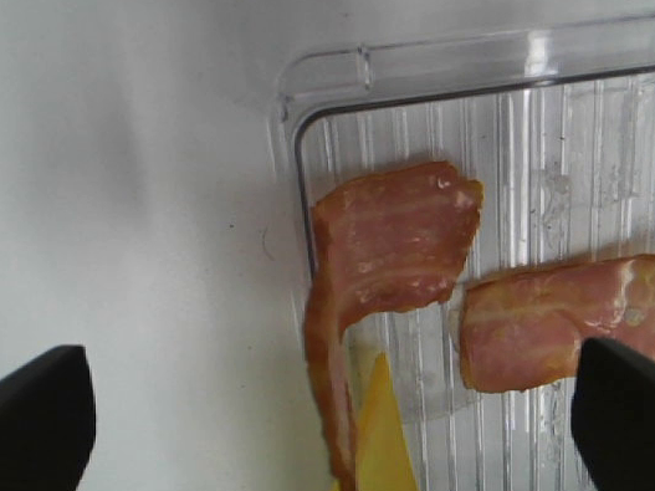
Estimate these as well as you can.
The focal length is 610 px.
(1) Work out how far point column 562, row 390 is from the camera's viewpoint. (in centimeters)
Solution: 23.5
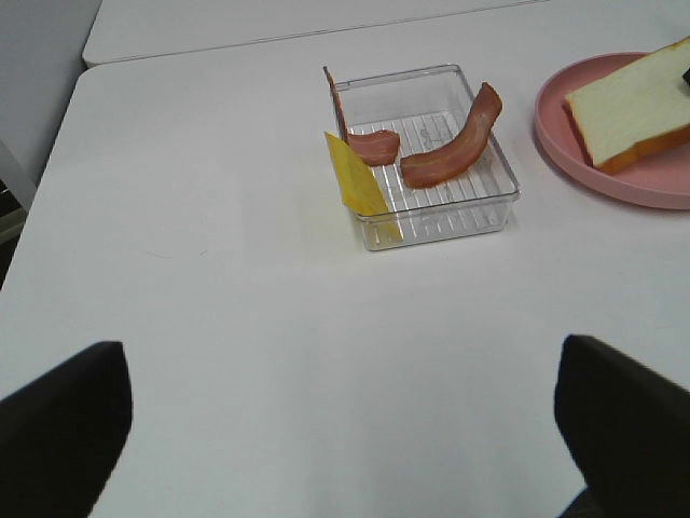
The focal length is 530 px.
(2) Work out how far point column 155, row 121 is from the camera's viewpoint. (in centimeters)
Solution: 60.2
